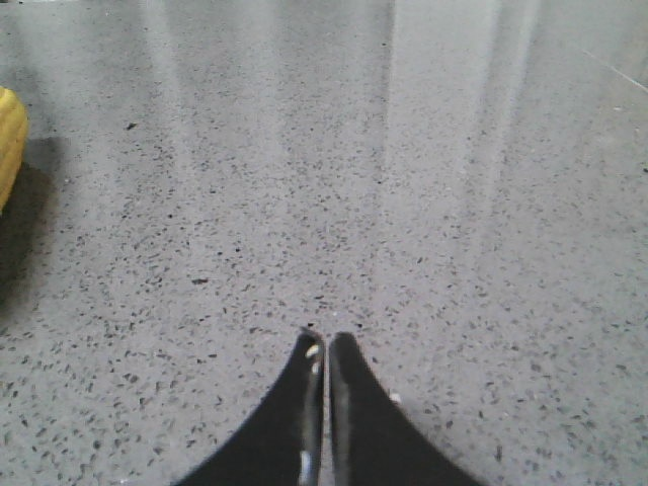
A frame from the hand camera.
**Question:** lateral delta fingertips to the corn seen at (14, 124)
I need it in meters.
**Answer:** left 0.147 m

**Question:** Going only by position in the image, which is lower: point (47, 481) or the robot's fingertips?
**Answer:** point (47, 481)

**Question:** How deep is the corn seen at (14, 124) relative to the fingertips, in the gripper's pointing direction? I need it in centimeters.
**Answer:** 14.4 cm

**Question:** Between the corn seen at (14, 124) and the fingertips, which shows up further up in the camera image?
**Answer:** the corn seen at (14, 124)

